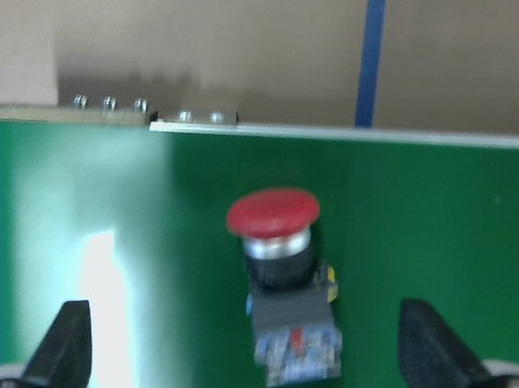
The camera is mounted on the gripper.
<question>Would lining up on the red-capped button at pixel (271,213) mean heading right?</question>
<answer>Yes</answer>
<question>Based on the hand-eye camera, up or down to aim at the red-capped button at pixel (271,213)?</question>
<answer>Up</answer>
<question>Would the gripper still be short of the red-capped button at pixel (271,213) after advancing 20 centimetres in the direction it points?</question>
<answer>No</answer>
